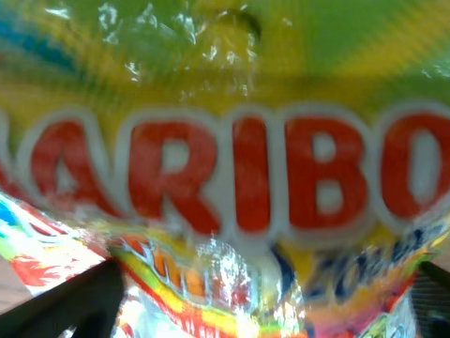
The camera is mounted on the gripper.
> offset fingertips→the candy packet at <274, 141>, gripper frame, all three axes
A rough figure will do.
Looks like 0 cm to the right, 5 cm up and 1 cm back.
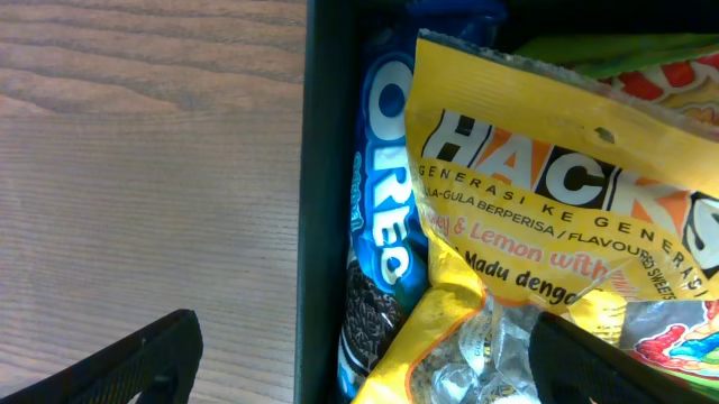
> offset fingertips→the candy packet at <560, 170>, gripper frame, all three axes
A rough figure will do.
Looks like 6 cm to the right, 4 cm up and 3 cm forward.
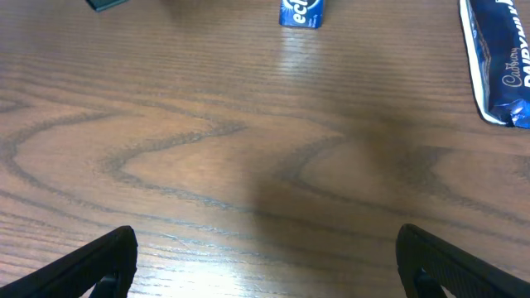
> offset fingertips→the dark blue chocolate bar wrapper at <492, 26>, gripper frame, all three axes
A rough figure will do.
Looks like 18 cm to the right, 7 cm up and 16 cm forward.
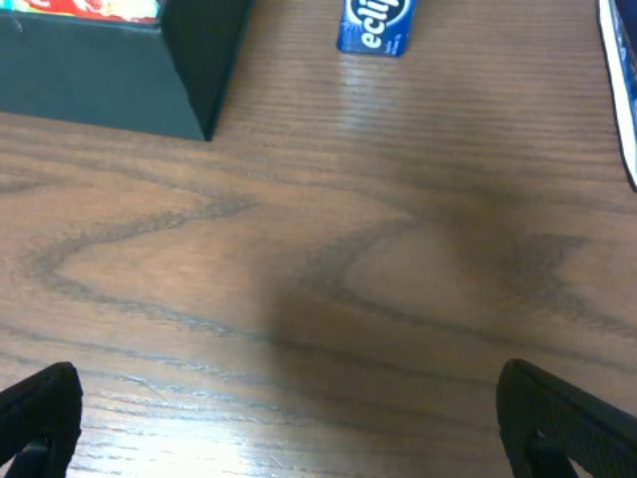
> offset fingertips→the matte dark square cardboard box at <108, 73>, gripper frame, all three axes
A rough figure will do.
Looks like 8 cm to the left, 6 cm up and 13 cm forward.
